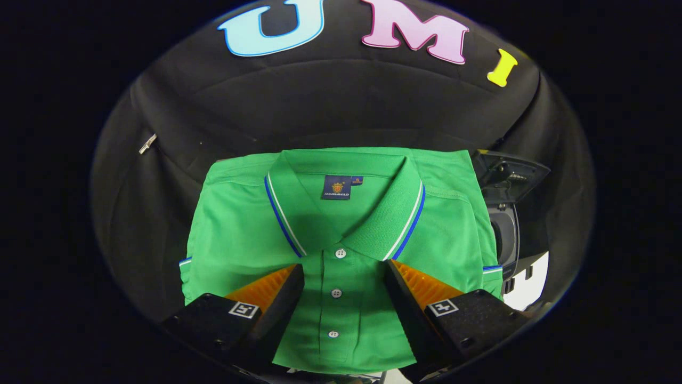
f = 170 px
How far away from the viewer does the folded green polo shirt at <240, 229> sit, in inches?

Around 6.3 in.

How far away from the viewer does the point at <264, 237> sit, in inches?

Around 6.1 in.

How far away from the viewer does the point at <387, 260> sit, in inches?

Around 5.3 in.

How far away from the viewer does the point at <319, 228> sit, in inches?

Around 6.0 in.

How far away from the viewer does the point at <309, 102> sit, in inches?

Around 19.8 in.

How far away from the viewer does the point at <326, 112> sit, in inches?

Around 21.7 in.

